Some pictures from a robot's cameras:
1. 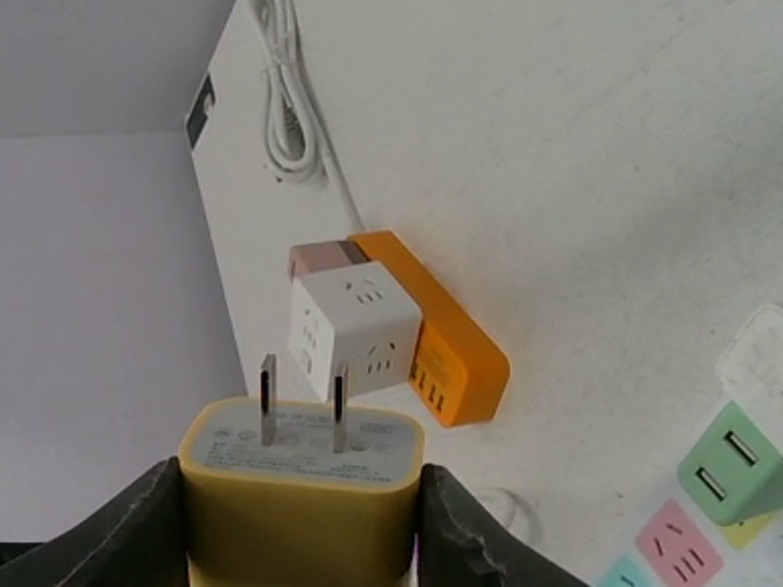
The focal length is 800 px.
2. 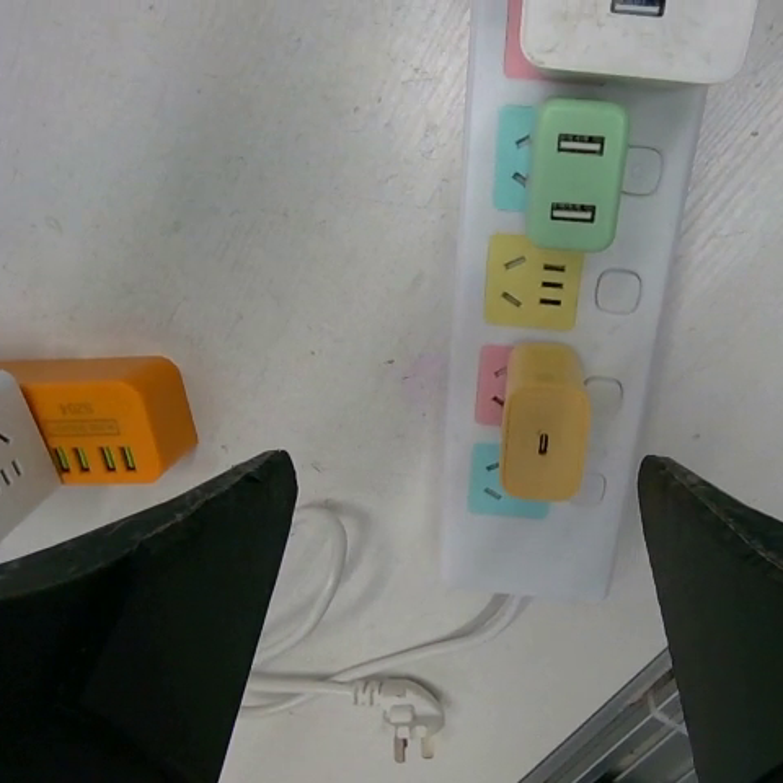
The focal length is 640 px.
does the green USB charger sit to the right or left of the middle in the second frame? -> right
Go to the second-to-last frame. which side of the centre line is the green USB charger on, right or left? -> right
